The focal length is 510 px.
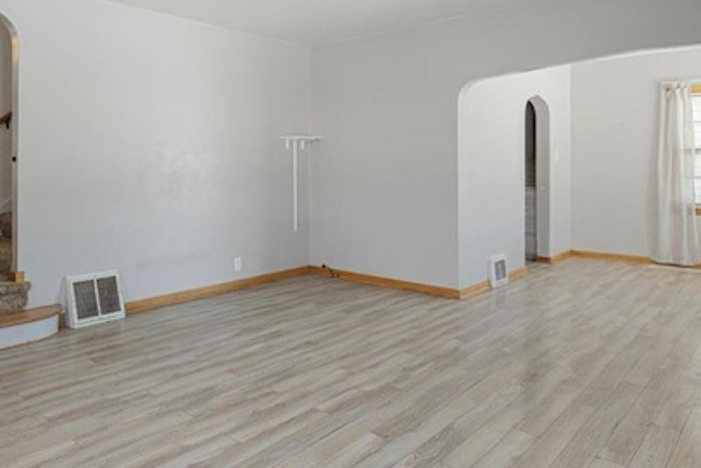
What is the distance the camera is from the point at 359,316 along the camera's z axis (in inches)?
178

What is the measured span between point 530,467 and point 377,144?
12.8ft

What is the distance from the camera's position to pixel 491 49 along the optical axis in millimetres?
4634

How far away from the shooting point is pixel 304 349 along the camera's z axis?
370 cm

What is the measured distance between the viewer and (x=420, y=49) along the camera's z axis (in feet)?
16.9

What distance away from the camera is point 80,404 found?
9.25ft

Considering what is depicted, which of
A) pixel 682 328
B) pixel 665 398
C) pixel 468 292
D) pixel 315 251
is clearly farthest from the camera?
pixel 315 251

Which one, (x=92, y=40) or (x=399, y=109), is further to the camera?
(x=399, y=109)

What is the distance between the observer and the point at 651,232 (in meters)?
7.05

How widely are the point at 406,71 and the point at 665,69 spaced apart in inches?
152

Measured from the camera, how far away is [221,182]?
17.4 ft

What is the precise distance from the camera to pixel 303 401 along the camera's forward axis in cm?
289

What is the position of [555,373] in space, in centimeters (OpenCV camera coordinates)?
(128, 86, 331)

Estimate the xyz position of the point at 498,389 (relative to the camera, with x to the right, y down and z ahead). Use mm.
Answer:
(858, 895, 3077)

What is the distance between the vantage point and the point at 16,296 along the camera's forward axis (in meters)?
3.90

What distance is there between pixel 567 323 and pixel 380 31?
3.43 m

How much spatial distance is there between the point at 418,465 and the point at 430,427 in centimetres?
35

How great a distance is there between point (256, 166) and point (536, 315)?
323 cm

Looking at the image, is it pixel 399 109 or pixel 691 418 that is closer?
pixel 691 418

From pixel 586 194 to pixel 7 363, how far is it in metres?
7.27

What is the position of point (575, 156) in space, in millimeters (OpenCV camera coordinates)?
(3358, -1182, 7628)

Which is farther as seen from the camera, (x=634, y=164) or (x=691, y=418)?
(x=634, y=164)

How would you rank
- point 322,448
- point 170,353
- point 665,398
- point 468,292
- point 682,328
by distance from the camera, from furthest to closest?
point 468,292 → point 682,328 → point 170,353 → point 665,398 → point 322,448
